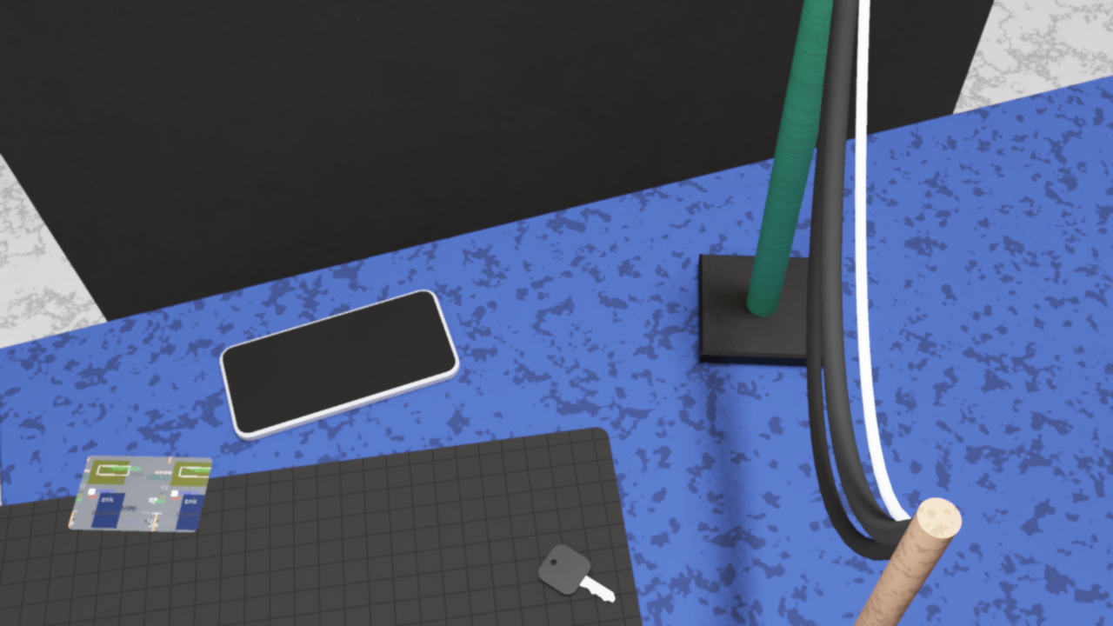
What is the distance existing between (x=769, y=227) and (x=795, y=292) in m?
0.105

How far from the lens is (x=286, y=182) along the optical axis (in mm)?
1141

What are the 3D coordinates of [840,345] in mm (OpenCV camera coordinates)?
(132, 15, 544)

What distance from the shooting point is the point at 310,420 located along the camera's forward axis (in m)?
0.803

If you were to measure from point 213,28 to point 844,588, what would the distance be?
664 mm

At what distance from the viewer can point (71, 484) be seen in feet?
2.578

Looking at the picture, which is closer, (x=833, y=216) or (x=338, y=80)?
(x=833, y=216)

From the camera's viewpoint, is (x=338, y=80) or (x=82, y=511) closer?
(x=82, y=511)

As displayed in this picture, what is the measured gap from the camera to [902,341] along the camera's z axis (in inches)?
32.68

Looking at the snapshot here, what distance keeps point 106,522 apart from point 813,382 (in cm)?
47.3

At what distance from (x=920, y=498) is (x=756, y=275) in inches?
7.17

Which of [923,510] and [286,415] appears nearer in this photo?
[923,510]

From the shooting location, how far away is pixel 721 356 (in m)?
0.813

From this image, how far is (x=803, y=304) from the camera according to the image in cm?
83.2

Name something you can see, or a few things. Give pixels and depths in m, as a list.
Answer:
- card (141, 494): 0.778 m
- key (570, 574): 0.737 m

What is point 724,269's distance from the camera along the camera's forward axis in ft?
2.792

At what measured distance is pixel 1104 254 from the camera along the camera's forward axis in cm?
86.7

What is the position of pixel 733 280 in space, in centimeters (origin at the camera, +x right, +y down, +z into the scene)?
(12.8, -2.4, 84.5)
